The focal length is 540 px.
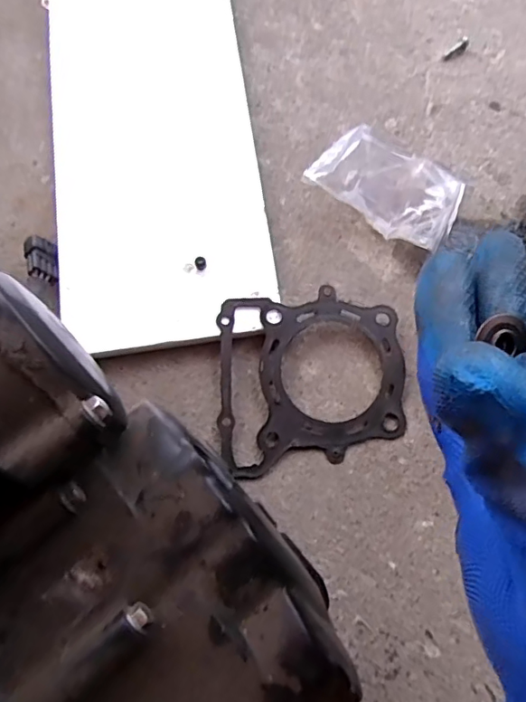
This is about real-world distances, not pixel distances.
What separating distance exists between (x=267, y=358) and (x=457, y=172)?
239 mm

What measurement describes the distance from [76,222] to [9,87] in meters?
0.17

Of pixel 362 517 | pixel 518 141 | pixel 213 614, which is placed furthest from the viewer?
pixel 518 141

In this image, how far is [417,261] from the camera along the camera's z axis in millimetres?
447

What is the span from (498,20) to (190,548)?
56.8 centimetres

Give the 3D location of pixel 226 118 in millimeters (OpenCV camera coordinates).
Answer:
(-33, -207, 479)

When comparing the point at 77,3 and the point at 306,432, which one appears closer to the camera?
the point at 306,432

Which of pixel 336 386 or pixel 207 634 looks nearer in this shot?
pixel 207 634

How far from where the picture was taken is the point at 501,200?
0.46 metres

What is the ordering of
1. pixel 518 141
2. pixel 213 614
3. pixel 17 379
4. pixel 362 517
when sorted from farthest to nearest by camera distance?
pixel 518 141
pixel 362 517
pixel 213 614
pixel 17 379

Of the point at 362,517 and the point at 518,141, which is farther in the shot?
the point at 518,141

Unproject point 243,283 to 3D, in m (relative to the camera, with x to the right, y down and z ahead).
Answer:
(-0.015, -0.053, 0.426)

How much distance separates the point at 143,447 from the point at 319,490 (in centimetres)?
22.0

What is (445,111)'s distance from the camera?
49.1 centimetres

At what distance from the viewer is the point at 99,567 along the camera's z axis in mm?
176

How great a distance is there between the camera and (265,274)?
0.43 m

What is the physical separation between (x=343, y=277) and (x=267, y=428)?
141 millimetres

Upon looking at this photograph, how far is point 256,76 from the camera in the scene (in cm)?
50.3

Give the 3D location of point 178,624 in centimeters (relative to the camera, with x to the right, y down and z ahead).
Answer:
(-2.7, 8.7, 17.1)

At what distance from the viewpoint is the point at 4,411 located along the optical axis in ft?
0.51

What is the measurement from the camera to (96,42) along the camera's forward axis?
49.5 cm

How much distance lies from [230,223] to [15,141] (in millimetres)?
211

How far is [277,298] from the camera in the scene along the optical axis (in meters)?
0.42
